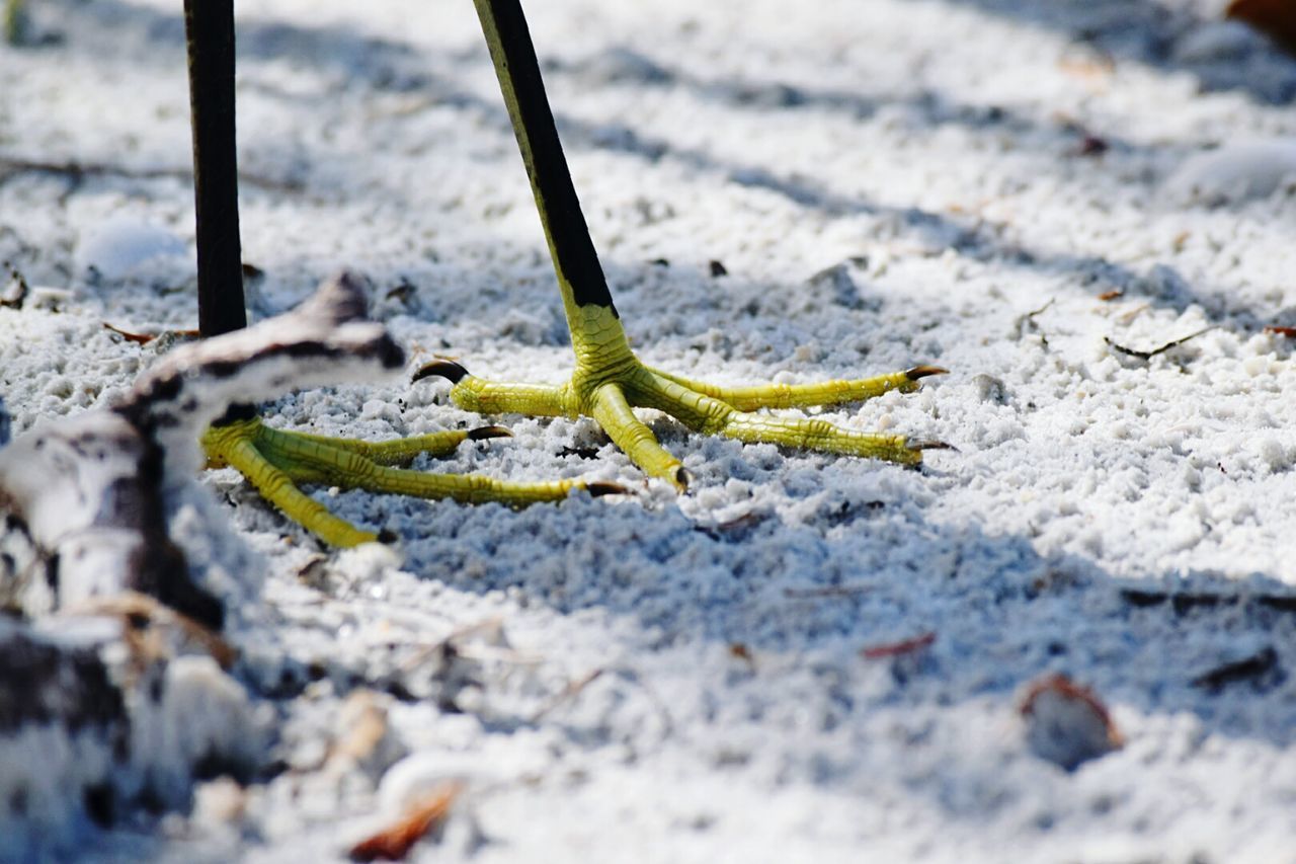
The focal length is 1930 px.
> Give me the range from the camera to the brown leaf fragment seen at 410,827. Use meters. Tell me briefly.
The brown leaf fragment seen at 410,827 has a depth from the camera of 0.333 metres.
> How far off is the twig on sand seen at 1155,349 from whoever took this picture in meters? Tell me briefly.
The twig on sand seen at 1155,349 is at a depth of 0.496 metres.
